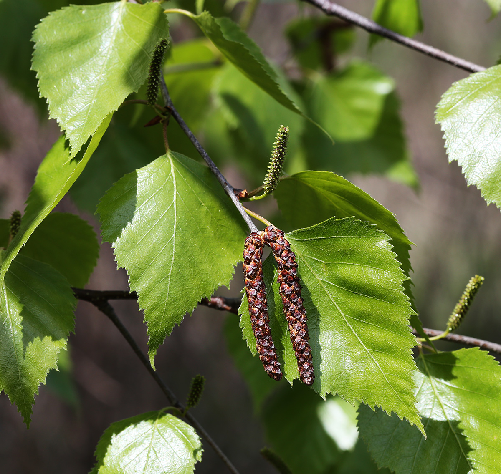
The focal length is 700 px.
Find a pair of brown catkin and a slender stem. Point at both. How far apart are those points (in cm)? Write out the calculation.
Pair of brown catkin: pixel (287, 298), depth ≈ 13.8 cm
Slender stem: pixel (205, 155), depth ≈ 15.4 cm
Offset in the image plane ≈ 3.5 cm
Depth offset = 15.4 - 13.8 = 1.6 cm
Straight-line distance = √(offset in the image plane² + depth offset²) = √(3.5² + 1.6²) = 3.8 cm
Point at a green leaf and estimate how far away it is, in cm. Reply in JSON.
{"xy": [350, 315], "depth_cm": 14.1}
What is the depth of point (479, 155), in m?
0.155
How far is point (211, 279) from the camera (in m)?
0.146
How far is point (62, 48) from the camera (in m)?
0.154
